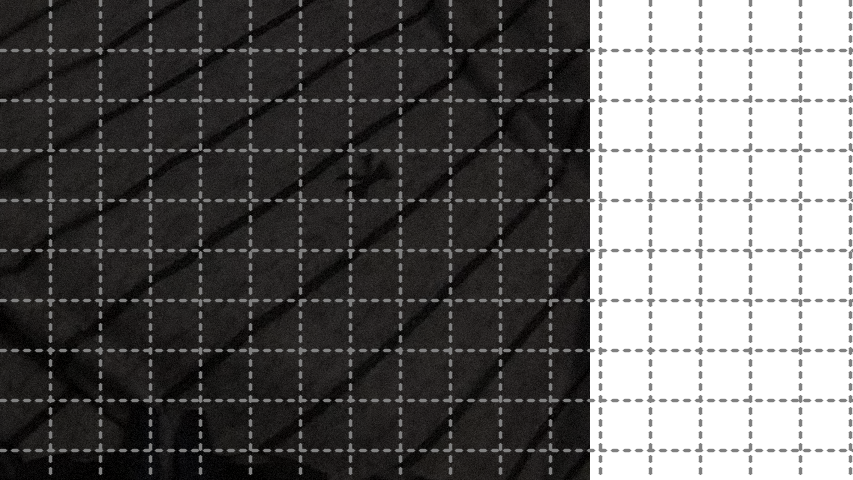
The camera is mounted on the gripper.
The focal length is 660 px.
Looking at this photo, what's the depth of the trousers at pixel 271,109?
about 201 millimeters
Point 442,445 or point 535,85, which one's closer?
point 442,445
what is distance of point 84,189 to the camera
about 172 millimeters
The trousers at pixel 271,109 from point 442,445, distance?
about 108 millimeters
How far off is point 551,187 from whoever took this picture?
about 218 millimeters
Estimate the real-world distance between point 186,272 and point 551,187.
about 128 millimeters
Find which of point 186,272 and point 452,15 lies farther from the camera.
point 452,15
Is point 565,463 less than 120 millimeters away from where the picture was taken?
no
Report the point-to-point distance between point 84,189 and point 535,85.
about 163 millimeters
